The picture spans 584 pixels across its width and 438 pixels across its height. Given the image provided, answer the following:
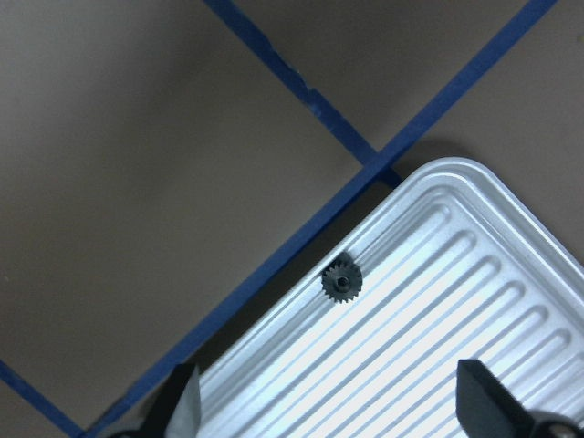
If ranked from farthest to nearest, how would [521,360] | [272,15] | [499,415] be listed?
[521,360] → [272,15] → [499,415]

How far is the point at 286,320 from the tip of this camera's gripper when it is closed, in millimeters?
81

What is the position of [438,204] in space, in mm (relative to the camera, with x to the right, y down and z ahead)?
(76, -7, 222)

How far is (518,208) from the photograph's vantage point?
0.713 ft

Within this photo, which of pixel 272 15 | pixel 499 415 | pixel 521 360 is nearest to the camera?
pixel 499 415

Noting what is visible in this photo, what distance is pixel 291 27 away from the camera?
0.214 m

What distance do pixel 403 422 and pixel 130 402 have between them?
16.5 cm

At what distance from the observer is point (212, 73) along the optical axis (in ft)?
0.722

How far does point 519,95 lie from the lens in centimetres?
21.4

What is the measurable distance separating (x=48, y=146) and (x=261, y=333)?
0.513ft

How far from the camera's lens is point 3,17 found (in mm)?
220

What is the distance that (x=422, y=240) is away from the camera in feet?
0.744

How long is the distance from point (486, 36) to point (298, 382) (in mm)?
211

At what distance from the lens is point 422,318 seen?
0.775ft

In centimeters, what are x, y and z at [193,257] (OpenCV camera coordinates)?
(-5.6, 2.2, 23.9)

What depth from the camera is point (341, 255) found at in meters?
0.228

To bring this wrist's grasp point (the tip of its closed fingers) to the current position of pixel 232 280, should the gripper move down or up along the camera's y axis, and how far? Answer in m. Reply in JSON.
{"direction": "up", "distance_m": 0.023}

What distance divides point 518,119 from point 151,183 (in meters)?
0.196

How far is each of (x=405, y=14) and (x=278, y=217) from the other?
0.398 feet

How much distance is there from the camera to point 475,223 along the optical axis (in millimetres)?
223

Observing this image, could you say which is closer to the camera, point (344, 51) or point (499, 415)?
point (499, 415)

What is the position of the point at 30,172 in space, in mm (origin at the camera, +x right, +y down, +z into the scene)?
(-146, -26, 235)

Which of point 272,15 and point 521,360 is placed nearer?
point 272,15

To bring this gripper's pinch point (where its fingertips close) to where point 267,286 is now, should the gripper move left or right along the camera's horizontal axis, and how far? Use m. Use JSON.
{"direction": "left", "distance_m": 0.026}

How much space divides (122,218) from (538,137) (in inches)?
8.90

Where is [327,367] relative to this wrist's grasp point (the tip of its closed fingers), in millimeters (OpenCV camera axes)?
(7, 28, 84)
